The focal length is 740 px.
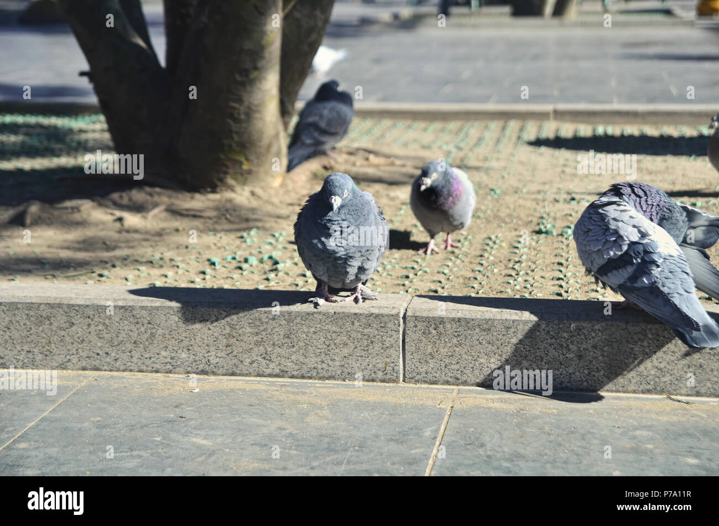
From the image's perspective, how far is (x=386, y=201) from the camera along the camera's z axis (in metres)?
7.24

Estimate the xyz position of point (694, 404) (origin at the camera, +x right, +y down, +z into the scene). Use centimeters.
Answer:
(176, 74, 391)

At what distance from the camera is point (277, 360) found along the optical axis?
4285 millimetres

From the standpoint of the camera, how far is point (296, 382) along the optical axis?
4270 mm

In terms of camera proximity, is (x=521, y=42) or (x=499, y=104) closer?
(x=499, y=104)

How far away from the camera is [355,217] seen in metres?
4.11

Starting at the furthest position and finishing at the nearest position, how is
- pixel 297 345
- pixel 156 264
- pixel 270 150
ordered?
pixel 270 150
pixel 156 264
pixel 297 345

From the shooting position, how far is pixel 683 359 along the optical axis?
155 inches

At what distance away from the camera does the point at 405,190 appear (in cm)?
756

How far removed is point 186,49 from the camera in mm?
6762

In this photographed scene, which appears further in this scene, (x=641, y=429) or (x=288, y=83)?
(x=288, y=83)

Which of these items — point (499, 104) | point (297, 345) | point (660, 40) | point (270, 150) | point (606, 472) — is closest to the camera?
point (606, 472)

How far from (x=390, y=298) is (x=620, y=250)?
1.32 m

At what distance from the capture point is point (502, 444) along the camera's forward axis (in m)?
3.55

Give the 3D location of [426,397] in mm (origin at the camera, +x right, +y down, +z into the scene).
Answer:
(364, 735, 4070)

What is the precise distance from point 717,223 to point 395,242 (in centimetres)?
266

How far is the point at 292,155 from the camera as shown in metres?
7.90

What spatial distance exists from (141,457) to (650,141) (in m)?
7.68

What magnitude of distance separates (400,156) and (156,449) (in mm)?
5782

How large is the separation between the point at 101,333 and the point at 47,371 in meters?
0.41

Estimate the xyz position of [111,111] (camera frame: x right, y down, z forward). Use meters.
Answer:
(-2.38, -1.46, 7.17)

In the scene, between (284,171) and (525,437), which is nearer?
(525,437)

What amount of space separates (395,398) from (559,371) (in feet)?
2.99
